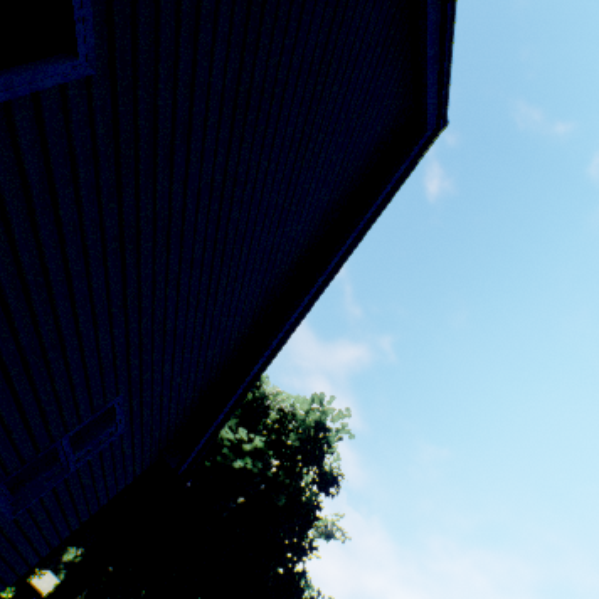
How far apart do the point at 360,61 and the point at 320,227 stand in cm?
268

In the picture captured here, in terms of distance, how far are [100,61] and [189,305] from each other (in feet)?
10.8

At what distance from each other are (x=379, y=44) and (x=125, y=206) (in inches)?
129

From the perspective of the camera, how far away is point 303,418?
43.0 meters

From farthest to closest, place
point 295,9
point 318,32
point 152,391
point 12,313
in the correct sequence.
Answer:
point 152,391, point 318,32, point 295,9, point 12,313

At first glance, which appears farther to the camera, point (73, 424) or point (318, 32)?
point (73, 424)

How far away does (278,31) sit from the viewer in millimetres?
4326

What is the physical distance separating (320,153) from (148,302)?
2595 mm

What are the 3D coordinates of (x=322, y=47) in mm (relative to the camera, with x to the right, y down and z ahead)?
(208, -2230, 4952)

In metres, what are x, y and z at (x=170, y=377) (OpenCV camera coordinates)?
(-1.70, 1.06, 7.16)

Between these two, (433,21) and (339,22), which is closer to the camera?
(339,22)

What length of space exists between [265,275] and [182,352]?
1.52 m

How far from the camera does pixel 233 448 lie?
36279 mm

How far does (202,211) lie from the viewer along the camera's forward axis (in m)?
5.14

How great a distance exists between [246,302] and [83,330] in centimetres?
293

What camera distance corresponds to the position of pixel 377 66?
6032 millimetres

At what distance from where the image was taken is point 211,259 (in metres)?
5.90

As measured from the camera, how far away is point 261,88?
15.2 ft

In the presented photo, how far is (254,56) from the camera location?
430 centimetres

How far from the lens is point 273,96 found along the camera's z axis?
15.9ft

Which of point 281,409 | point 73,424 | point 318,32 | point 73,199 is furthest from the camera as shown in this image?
point 281,409

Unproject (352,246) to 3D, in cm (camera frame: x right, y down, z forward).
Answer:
(80, -77, 808)
